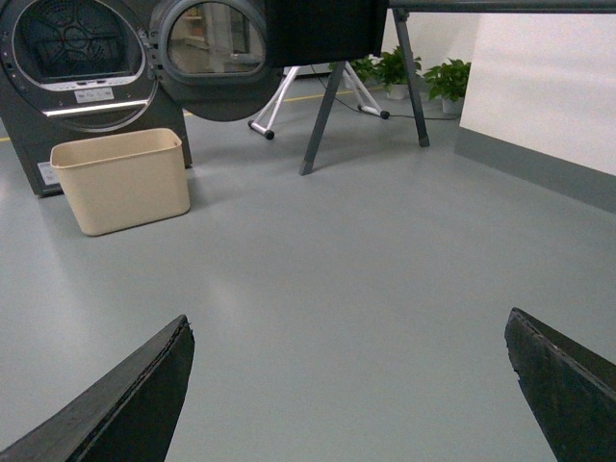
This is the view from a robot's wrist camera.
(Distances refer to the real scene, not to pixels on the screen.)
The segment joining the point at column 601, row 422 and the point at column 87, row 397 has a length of 97 mm.
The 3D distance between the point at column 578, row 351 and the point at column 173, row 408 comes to 91 mm.
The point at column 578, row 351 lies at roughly 81 mm from the camera.
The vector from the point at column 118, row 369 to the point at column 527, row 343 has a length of 91 mm.
